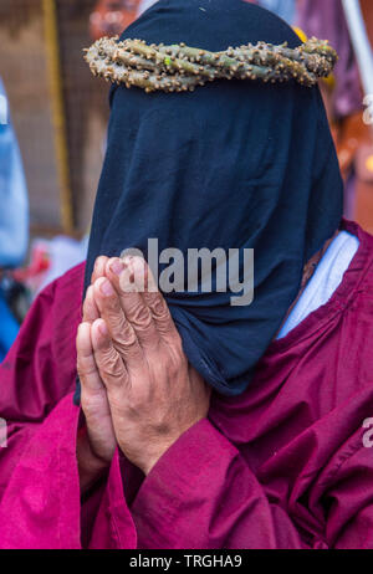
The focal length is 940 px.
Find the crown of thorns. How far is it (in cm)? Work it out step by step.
Location: (207, 65)
Opposite edges: (90, 65), (336, 60)
Span in pixels = √((336 − 90)² + (65 − 60)²) = 246 px
Actual span ≈ 23.0 cm
Depth = focal length × actual span ÷ span in pixels = 940 × 23.0 ÷ 246 = 87.9 cm
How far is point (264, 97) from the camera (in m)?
0.896
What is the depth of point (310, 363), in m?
0.905
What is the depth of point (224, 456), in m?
0.868
